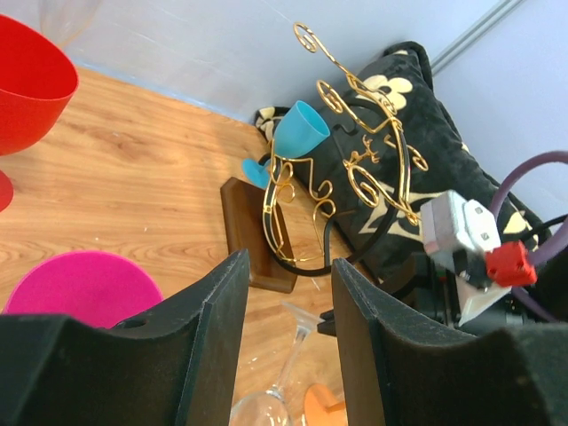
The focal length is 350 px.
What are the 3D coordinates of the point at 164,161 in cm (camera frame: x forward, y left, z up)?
(54.2, 19.6, 8.5)

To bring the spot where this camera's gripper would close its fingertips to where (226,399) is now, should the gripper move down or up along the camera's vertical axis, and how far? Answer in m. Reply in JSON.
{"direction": "down", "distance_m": 0.038}

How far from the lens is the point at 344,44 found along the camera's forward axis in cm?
75.0

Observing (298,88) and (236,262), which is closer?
(236,262)

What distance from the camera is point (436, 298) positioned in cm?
23.8

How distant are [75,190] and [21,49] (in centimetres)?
17.4

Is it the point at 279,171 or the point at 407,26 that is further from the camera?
the point at 407,26

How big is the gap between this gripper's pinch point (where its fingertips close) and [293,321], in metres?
0.418

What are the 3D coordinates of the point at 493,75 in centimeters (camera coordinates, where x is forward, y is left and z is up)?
(85.9, -51.0, 35.2)

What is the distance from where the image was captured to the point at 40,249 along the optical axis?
1.124 ft

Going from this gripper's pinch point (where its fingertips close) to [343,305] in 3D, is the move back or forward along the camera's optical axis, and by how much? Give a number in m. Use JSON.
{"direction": "back", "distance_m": 0.040}

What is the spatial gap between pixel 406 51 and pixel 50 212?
2.528ft

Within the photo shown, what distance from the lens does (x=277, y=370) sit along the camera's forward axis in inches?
18.30

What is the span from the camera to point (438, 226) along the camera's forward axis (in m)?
0.207

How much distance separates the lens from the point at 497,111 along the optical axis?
2.791 feet

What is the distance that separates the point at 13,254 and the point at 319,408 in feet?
1.331

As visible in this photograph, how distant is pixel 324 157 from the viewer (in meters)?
0.735

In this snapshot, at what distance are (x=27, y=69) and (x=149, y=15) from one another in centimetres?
30.1

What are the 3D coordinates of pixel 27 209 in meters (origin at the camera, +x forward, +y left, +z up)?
(0.355, 0.272, 0.007)

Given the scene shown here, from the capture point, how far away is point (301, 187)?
0.821 meters

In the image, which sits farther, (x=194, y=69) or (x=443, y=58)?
(x=443, y=58)

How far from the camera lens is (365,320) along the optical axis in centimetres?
7.9

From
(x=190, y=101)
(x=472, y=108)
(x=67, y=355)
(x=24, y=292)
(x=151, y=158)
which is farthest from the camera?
(x=472, y=108)

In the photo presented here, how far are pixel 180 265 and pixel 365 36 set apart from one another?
63.0 cm

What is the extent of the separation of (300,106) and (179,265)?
361 millimetres

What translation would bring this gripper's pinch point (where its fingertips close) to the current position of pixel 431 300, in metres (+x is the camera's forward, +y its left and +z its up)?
(0.088, -0.099, -0.039)

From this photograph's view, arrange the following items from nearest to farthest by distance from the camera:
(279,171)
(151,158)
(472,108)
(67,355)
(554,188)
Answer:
(67,355) → (151,158) → (279,171) → (554,188) → (472,108)
